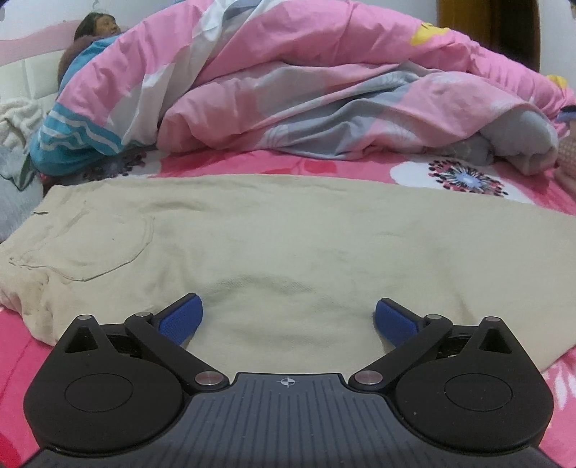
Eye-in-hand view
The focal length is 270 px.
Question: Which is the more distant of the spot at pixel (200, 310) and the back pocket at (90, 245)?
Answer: back pocket at (90, 245)

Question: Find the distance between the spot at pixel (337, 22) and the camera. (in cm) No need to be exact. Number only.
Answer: 30

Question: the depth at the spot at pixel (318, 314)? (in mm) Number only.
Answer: 141

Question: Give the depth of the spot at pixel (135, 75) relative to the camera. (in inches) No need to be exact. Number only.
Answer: 11

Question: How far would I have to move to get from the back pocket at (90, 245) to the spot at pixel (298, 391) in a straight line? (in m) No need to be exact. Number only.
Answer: 0.22

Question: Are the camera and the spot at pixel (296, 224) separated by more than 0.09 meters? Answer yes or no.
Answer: yes

